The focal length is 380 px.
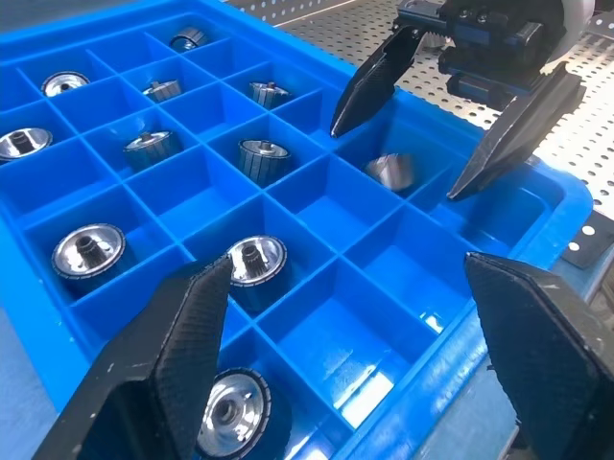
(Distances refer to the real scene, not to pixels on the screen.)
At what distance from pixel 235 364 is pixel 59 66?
27.0cm

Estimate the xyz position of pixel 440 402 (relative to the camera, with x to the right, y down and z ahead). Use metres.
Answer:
(0.045, 0.056, 0.123)

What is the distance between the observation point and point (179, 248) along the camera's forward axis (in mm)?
186

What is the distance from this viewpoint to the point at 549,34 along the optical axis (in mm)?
173

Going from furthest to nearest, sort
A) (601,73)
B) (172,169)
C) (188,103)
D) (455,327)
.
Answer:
1. (601,73)
2. (188,103)
3. (172,169)
4. (455,327)

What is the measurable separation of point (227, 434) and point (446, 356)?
0.085 meters

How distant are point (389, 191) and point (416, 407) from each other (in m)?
0.124

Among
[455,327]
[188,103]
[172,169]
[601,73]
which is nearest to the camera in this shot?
[455,327]

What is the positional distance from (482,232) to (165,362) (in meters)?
0.219

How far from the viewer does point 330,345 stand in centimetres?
19.0

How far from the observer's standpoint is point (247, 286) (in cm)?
19.0

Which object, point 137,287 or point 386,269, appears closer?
point 137,287

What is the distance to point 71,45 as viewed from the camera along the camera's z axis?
0.953ft

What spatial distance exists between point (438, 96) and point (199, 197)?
0.903ft

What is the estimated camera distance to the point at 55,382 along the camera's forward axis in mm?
123

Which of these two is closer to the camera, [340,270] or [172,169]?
[340,270]

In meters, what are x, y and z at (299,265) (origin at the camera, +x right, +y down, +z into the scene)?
(-0.002, 0.019, 0.215)

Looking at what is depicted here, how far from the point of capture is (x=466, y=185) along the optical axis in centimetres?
17.5

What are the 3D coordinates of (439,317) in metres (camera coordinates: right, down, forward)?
(0.073, 0.046, 0.203)

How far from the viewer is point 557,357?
66 millimetres

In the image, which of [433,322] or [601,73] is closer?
[433,322]

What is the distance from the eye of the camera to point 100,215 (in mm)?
210

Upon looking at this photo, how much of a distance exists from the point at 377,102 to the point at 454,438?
0.602 feet
